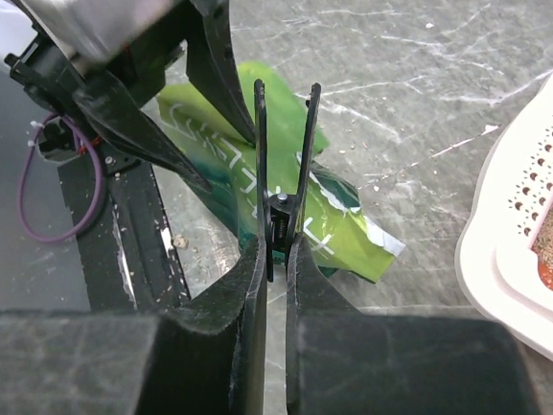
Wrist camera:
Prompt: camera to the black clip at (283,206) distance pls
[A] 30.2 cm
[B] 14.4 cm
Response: B

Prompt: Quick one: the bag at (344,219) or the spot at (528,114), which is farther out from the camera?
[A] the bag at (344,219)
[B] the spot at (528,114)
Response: B

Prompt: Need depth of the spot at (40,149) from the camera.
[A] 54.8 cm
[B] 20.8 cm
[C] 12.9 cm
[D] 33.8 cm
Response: A

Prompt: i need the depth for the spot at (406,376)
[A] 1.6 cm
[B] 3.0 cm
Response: B

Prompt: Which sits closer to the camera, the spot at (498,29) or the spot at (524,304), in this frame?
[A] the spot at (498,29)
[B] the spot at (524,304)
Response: B

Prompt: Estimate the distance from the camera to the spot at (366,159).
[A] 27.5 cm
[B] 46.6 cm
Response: B

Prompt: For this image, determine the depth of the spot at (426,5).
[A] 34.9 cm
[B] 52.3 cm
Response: B

